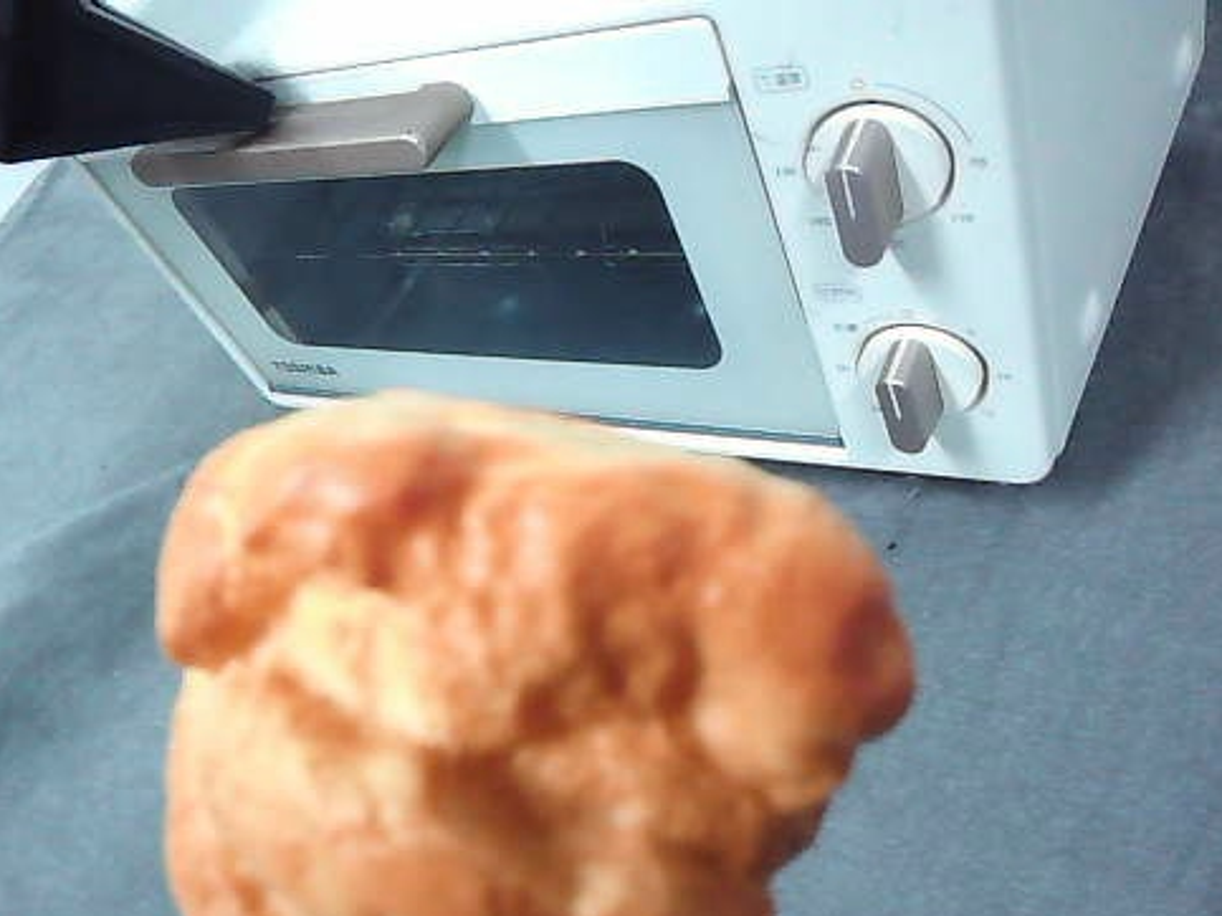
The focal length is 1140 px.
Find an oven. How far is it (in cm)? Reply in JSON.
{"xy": [641, 229], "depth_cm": 35.1}
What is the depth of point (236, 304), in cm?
52.2
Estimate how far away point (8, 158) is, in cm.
36.9
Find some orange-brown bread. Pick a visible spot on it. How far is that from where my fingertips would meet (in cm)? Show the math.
Where the fingertips would meet: at (467, 877), depth ≈ 12.3 cm
Orange-brown bread: at (517, 735), depth ≈ 7.1 cm
Forward = object depth - fingertip depth = 7.1 - 12.3 = -5.2 cm
Right of the fingertips ≈ 0.3 cm
Down from the fingertips ≈ -2.1 cm
Total distance = √(forward² + right² + down²) = √((-5.2)² + 0.3² + (-2.1)²) = 5.6 cm
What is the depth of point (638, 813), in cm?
7.3
